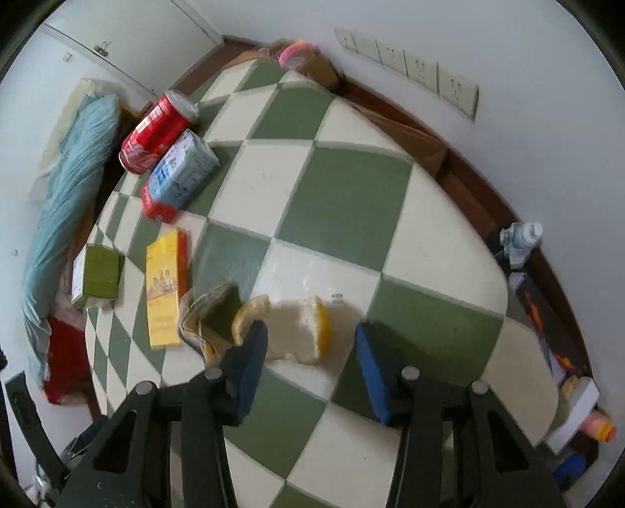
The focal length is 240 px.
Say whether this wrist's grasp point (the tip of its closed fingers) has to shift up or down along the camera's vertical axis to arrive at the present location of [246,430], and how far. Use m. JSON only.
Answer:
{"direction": "down", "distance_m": 0.081}

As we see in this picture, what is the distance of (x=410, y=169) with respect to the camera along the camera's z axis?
0.432 ft

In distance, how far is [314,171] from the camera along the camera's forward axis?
15.7cm

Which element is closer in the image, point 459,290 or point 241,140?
point 459,290

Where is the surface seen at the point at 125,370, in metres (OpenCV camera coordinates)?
(-0.233, 0.132, 0.214)

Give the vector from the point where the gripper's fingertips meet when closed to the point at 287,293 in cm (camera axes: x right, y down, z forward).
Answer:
(-1.6, -1.9, 1.7)

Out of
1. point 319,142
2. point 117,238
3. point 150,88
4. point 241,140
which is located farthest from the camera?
point 150,88

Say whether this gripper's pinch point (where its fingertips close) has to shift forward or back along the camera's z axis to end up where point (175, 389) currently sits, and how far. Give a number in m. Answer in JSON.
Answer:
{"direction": "back", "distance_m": 0.060}

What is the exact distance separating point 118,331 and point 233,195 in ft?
0.78

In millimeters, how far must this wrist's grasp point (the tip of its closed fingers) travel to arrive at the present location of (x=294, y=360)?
19

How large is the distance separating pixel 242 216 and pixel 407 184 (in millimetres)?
118

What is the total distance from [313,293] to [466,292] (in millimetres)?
87

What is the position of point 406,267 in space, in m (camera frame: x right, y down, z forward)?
(0.051, 0.001, 0.123)

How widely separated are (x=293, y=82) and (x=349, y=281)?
204mm

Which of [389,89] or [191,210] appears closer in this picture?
[191,210]

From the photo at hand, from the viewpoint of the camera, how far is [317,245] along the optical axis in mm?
145

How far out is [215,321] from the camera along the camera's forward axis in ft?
0.54

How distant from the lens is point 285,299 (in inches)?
5.75

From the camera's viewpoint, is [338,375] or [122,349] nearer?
[338,375]

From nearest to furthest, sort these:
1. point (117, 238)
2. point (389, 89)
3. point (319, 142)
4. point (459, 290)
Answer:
point (459, 290), point (319, 142), point (117, 238), point (389, 89)

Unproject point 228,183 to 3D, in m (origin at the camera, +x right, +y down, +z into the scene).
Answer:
(-0.070, -0.070, 0.188)

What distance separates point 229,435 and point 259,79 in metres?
0.35

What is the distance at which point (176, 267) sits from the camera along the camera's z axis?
17.6 cm

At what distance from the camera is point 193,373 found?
0.17 m

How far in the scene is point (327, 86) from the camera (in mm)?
641

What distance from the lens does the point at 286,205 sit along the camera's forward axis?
0.16m

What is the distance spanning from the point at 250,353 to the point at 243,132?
19.8cm
